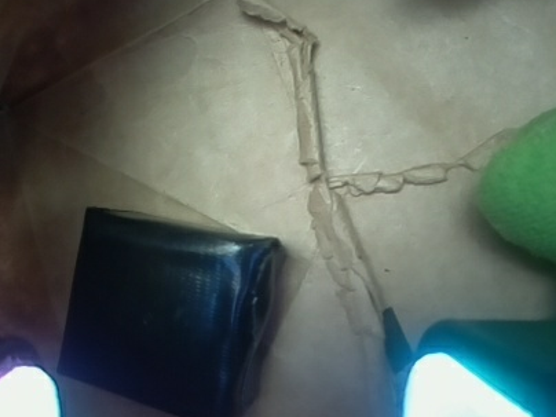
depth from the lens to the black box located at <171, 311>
9.6 cm

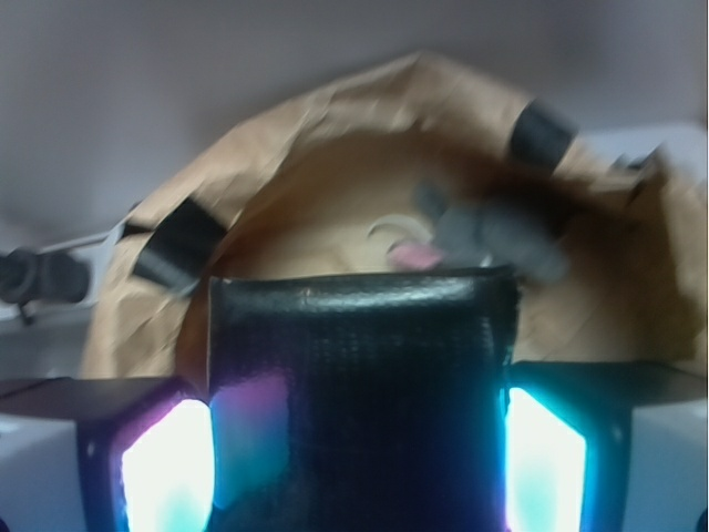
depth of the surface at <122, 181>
21.7 cm

